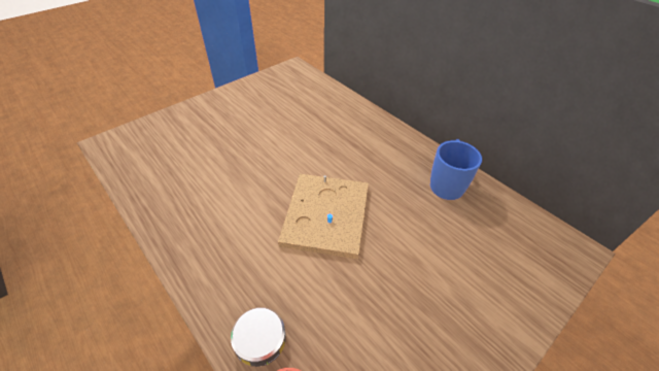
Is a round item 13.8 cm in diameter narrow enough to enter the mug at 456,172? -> No
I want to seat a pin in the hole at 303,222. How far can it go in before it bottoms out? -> 0.5 cm
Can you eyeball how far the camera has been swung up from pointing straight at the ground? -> 43 deg
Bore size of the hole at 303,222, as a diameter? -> 3.1 cm
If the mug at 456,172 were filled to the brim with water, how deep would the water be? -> 10.0 cm
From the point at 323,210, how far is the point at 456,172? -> 28.5 cm
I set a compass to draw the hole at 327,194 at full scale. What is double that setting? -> 3.9 cm
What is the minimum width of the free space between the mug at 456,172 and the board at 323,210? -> 14.3 cm
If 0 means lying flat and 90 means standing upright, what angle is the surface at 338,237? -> 0 deg
